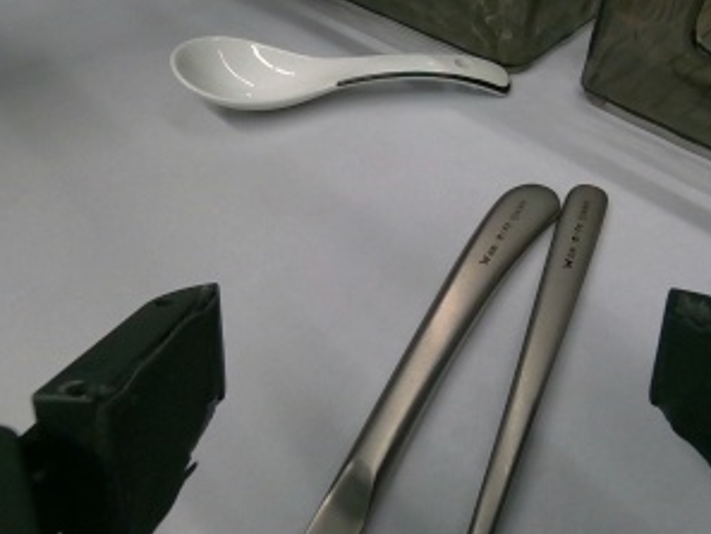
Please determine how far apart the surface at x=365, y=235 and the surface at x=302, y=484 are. 0.078 meters
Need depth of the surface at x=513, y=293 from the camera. 0.147 meters
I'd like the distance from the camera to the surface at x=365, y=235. 0.169 meters
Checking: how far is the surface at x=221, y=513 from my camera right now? 0.123 meters
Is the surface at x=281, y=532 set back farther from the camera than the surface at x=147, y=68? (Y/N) N
